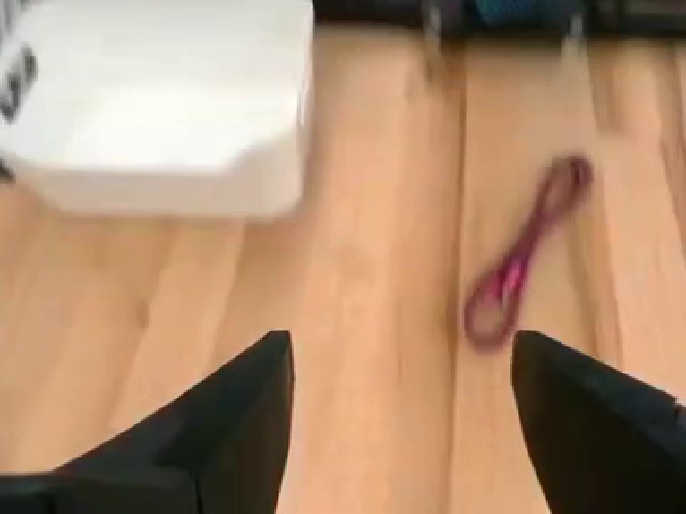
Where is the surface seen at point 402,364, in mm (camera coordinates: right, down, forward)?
(34, 61, 328)

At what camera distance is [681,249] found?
0.353 m

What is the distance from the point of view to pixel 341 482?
0.297 meters

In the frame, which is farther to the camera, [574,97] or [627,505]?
[574,97]

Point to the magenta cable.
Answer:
[522, 267]

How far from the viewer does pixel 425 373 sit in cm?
32.5

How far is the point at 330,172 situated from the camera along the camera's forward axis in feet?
1.323

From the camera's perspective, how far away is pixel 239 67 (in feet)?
1.442

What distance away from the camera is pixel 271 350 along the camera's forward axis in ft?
0.312

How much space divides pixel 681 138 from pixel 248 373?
0.415m

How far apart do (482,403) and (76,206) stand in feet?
0.945

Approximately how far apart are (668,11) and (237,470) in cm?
51.3

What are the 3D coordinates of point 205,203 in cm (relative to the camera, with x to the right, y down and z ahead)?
(-8.9, -3.5, 37.6)

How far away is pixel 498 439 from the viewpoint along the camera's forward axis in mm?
303

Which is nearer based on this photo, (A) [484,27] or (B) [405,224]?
(B) [405,224]

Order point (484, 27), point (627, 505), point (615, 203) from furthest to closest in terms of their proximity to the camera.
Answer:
point (484, 27) → point (615, 203) → point (627, 505)

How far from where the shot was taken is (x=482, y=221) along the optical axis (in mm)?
374

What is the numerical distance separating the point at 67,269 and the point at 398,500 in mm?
250
